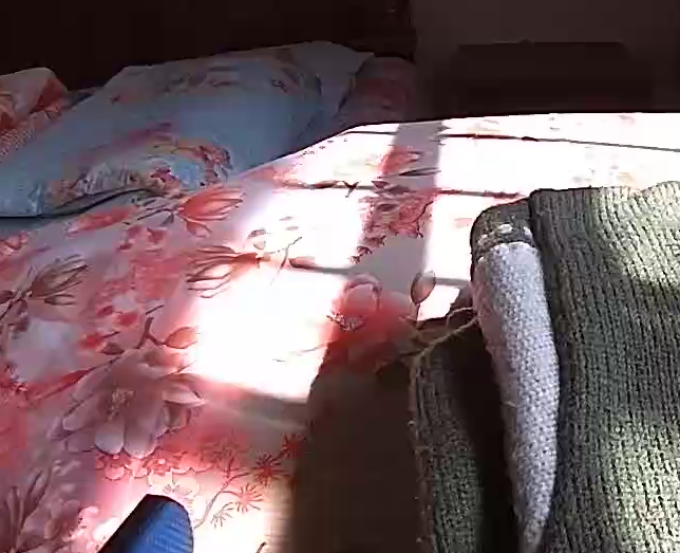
Query: is the spot at (614, 513) further away than 8 centimeters from cam
Result: yes
Query: At what distance from the camera does the spot at (477, 122) appear (cm)? Tell me briefly.
Result: Looking through the camera, the spot at (477, 122) is about 55.6 centimeters away.
Query: Please determine how far apart the spot at (614, 513) and the spot at (477, 122) are. [cm] Tell me briefly.
Result: As the crow flies, the spot at (614, 513) to the spot at (477, 122) is 46.3 centimeters.
Query: please estimate depth for the spot at (573, 541)
[cm] Tell me briefly.
Result: The camera sees the spot at (573, 541) at a depth of 13.7 centimeters.
